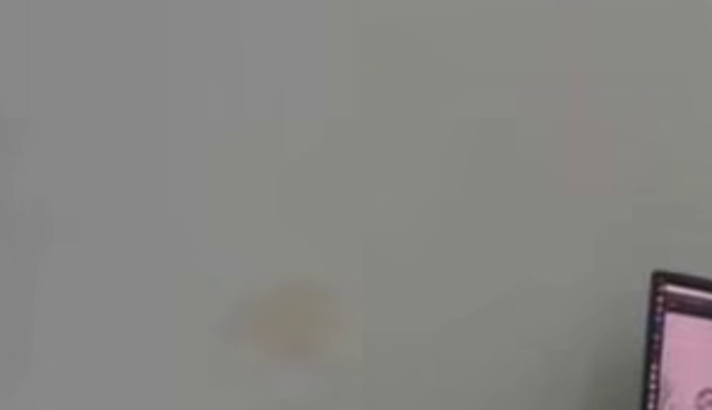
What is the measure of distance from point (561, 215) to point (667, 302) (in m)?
0.140

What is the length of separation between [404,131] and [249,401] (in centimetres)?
27.9

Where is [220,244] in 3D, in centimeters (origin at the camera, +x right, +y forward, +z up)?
(-11.1, 72.0, -3.6)

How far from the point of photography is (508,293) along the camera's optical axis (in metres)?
0.760

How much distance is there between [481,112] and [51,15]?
37.0 centimetres

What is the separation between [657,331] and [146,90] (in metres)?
0.492

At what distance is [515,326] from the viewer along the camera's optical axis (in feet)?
2.486

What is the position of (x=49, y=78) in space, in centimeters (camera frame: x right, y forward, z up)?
(-23.9, 71.1, 9.9)

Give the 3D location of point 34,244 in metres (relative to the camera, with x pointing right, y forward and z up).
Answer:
(-0.249, 0.696, -0.034)

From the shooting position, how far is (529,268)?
766 mm

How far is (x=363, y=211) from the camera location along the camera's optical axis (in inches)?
29.31

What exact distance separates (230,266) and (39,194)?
15.6 centimetres

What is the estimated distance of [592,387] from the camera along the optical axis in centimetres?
76.4

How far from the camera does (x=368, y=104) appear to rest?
0.754 m

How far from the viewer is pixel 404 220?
75.0 centimetres

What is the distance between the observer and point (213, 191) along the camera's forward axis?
72.3 cm

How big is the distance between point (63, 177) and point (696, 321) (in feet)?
1.850

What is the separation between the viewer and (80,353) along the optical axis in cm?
69.3
